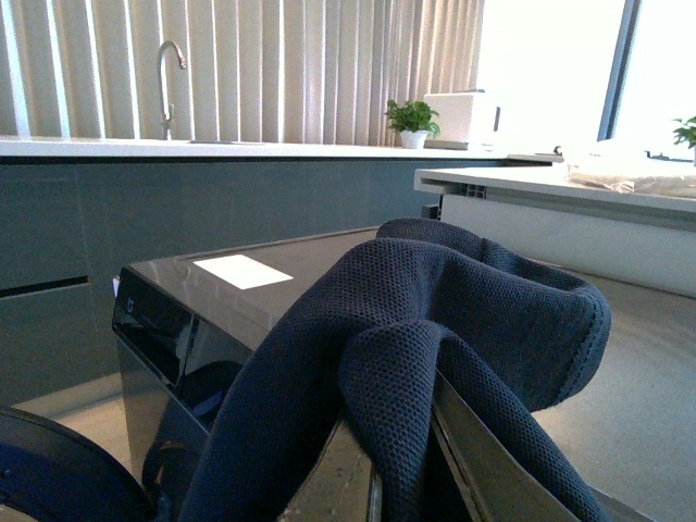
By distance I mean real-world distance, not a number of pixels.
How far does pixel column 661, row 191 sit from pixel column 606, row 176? Roughly 8.8 cm in a straight line.
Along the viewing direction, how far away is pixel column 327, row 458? Pixel column 327, row 458 sits about 6.4 cm away.
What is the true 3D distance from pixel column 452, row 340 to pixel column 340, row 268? roughly 2.8 cm
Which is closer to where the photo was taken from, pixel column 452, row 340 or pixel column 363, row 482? Pixel column 363, row 482 is the nearer one.
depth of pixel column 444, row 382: 8.3 cm, roughly.
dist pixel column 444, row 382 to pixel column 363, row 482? roughly 2.9 cm
